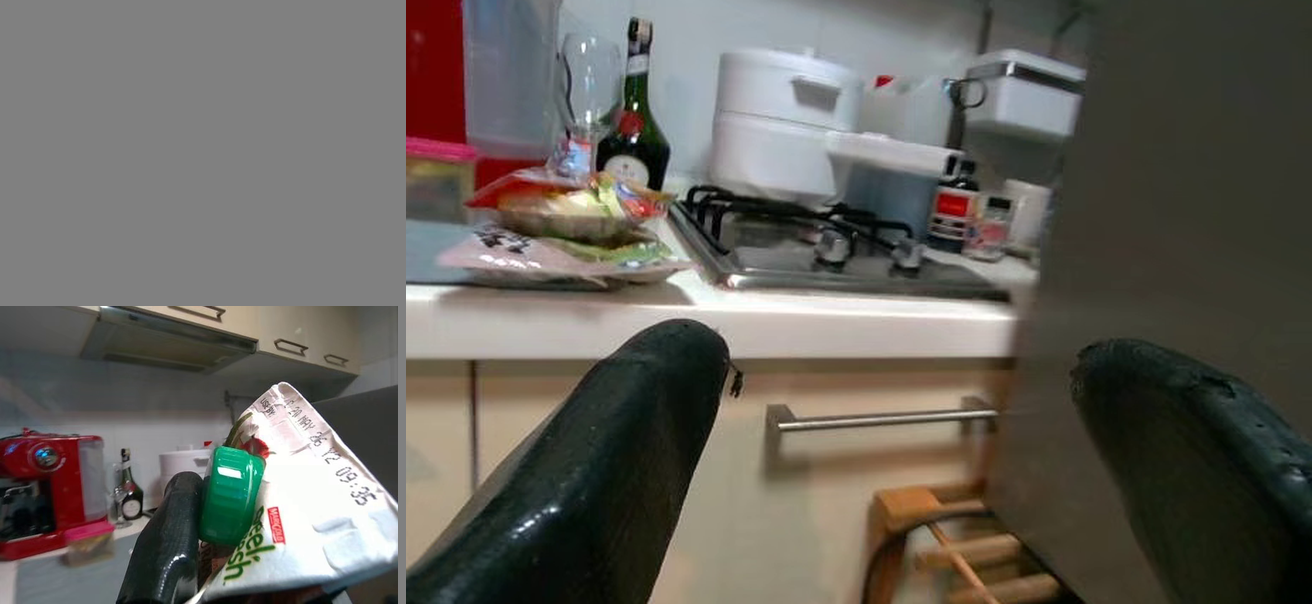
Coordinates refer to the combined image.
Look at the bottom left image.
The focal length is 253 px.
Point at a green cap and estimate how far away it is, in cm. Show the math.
Location: (226, 496)
Endpoints: (218, 543), (240, 450)
Size in pixels = √((240 - 218)² + (543 - 450)²) = 96 px
Actual size ≈ 2.7 cm
Distance from the camera = focal length × actual size / size in pixels = 253 × 2.7 / 96 = 7.1 cm
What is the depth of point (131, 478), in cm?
86.8
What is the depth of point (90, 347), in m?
0.80
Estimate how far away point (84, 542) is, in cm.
51.2
